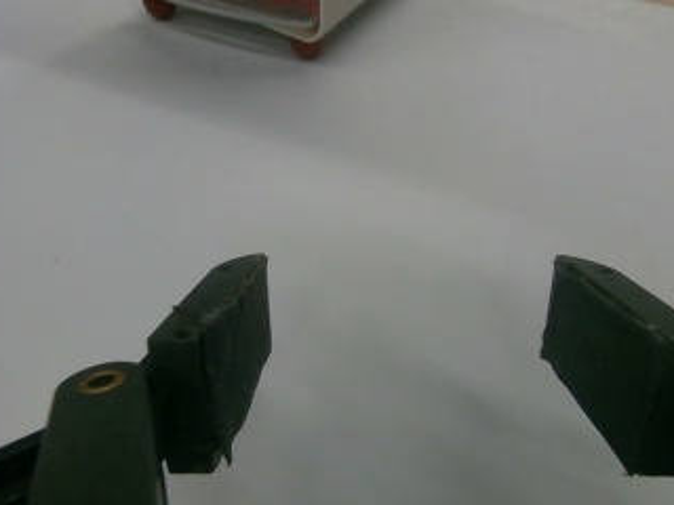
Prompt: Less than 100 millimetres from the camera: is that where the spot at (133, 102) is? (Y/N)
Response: N

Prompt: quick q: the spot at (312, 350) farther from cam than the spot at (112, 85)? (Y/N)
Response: N

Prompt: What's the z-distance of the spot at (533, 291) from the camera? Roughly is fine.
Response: about 144 millimetres

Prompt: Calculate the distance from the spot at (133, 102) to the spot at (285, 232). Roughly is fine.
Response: about 107 millimetres

